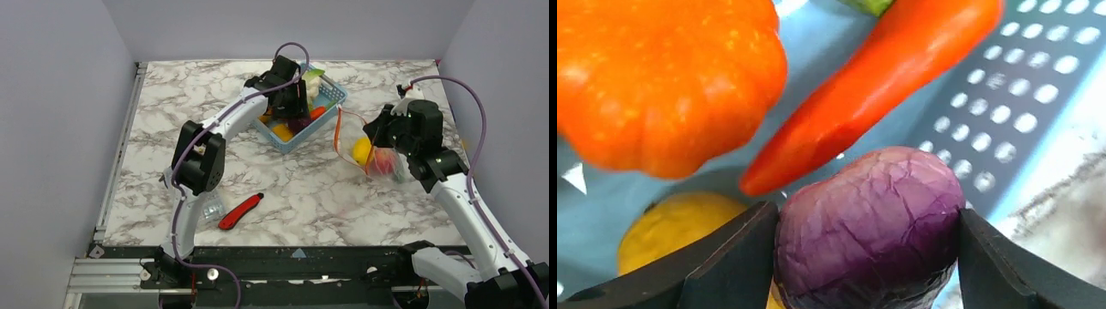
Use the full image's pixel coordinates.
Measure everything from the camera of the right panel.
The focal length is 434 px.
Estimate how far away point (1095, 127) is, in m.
0.298
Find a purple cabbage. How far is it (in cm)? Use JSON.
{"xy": [863, 215], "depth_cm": 12.6}
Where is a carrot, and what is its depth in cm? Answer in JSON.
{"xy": [891, 60], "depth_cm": 18.0}
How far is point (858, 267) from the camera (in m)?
0.123
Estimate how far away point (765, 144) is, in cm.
19.4
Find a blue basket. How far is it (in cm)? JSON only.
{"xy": [1045, 82], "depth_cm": 17.9}
